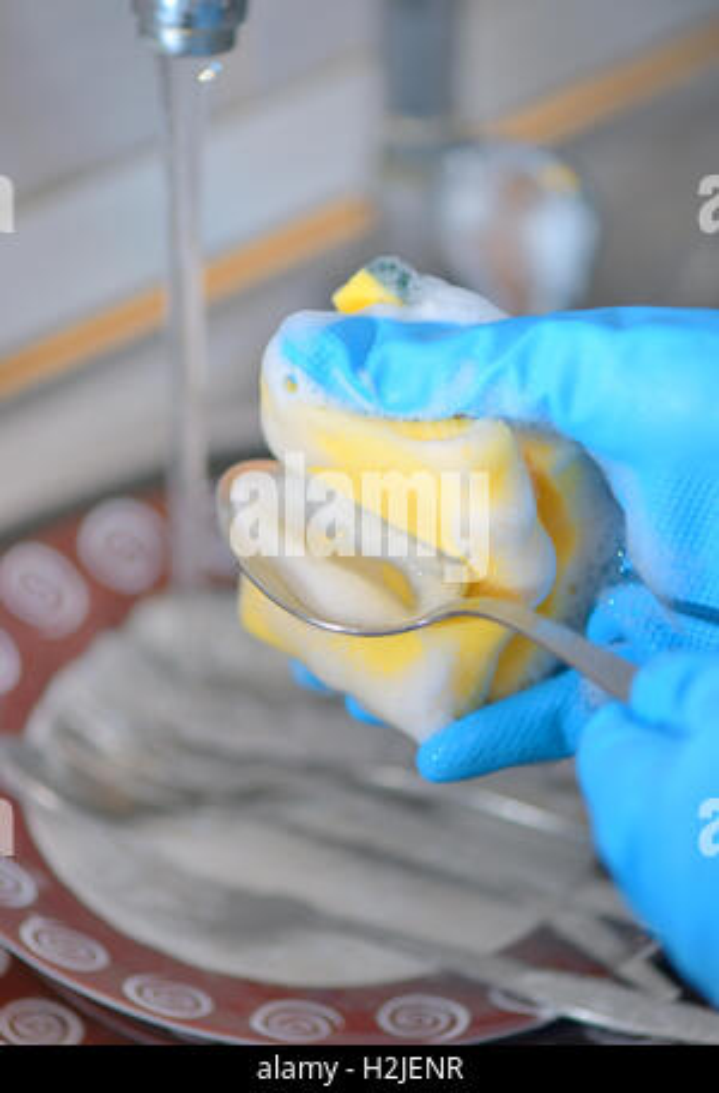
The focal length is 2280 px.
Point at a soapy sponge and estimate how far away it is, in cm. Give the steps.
Position in the image: (521, 533)
Edges: (382, 260), (473, 705)
Apparent size = sqrt((473 - 382)^2 + (705 - 260)^2) = 454 px
Physical size ≈ 11.0 cm
Distance = focal length * physical size / apparent size = 2280 * 11.0 / 454 = 55.2 cm
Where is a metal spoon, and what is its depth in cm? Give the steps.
Position in the image: (487, 610)
Edges: (219, 514), (631, 677)
Apparent size = sqrt((631 - 219)^2 + (677 - 514)^2) = 443 px
Physical size ≈ 10.3 cm
Distance = focal length * physical size / apparent size = 2280 * 10.3 / 443 = 53.0 cm
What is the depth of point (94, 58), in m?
0.81
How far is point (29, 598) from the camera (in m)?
0.75
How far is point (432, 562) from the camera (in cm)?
54.9
